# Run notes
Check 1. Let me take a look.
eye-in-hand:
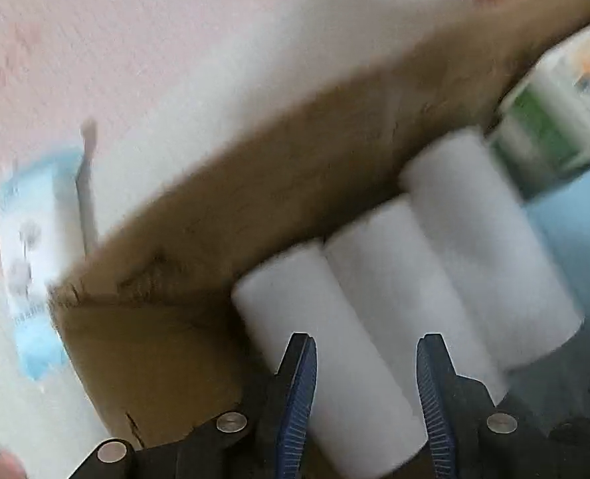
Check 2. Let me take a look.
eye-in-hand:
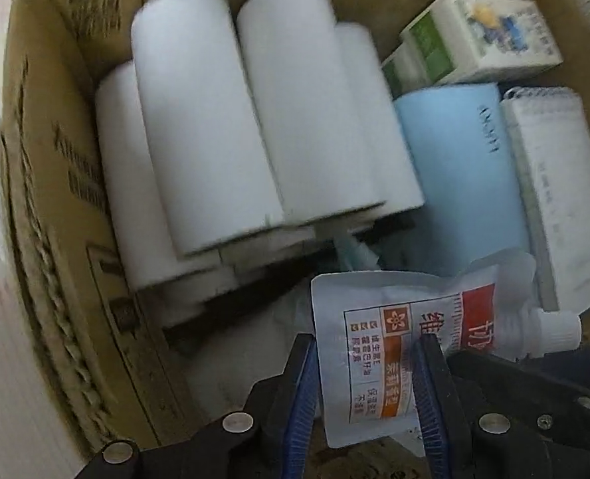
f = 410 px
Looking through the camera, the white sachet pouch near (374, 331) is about 12.8 cm away.
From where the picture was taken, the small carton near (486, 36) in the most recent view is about 18.7 cm away.
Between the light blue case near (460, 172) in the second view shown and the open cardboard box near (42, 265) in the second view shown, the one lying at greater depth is the light blue case.
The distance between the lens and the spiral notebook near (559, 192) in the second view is 19.9 cm.
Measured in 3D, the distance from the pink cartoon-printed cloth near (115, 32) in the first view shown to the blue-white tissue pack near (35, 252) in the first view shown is 19.0 cm.
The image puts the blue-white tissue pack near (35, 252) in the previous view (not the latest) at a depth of 24.9 cm.
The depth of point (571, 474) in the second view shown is 5.7 cm.
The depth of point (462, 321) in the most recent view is 13.3 cm.
